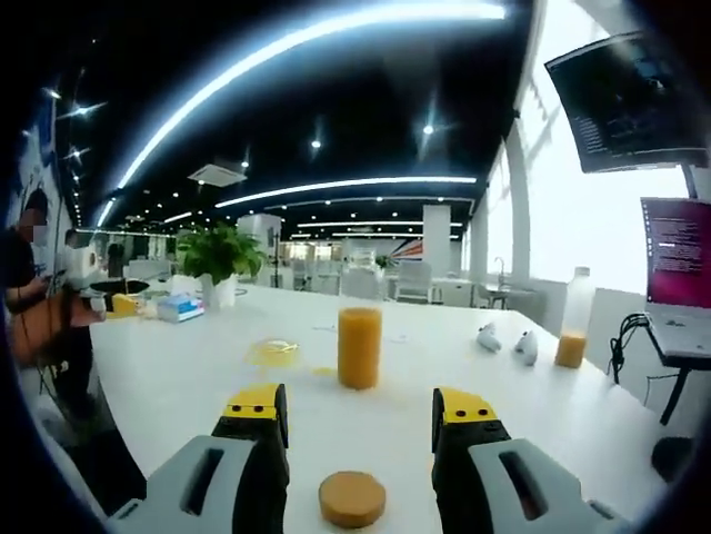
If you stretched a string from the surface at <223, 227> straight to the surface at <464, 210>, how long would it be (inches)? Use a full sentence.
The actual distance between the surface at <223, 227> and the surface at <464, 210> is close to 217.7 inches.
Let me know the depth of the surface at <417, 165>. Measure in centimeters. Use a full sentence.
In this image, the depth of the surface at <417, 165> is roughly 371.3 centimeters.
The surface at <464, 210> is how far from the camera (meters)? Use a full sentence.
The surface at <464, 210> has a depth from the camera of 5.224 meters.
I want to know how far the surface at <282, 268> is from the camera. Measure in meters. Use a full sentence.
The camera sees the surface at <282, 268> at a depth of 4.827 meters.
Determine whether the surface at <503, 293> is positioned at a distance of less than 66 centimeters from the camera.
no
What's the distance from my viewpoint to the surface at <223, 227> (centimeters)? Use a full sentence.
In camera coordinates, the surface at <223, 227> has a depth of 72.8 centimeters.
